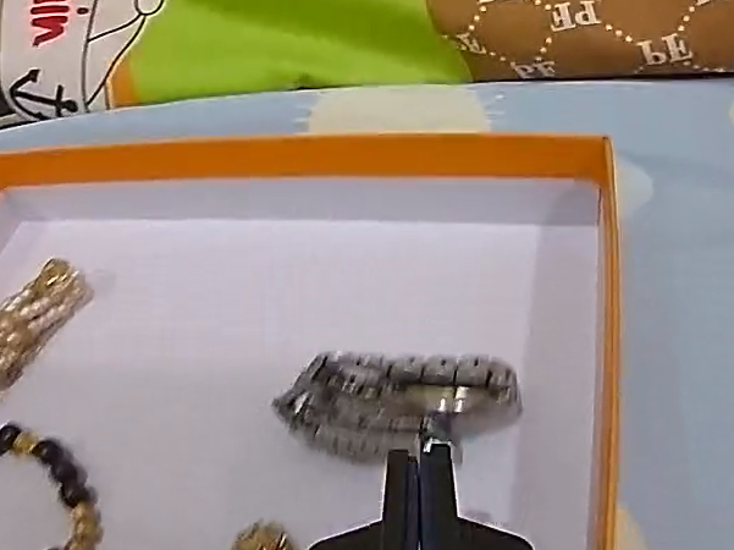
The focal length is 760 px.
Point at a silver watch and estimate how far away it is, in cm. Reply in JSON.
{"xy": [398, 400], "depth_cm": 16.6}
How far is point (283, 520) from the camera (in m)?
0.16
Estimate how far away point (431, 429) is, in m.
0.17
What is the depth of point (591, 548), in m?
0.14
